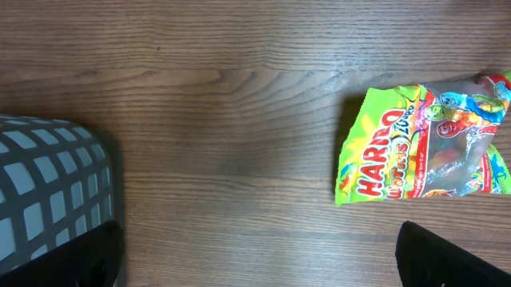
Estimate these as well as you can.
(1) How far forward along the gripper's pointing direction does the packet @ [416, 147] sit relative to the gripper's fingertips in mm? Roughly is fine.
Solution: 167 millimetres.
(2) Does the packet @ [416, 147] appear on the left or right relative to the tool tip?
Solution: Right.
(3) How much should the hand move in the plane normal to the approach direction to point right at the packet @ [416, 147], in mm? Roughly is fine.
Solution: Right by 165 millimetres; down by 47 millimetres.
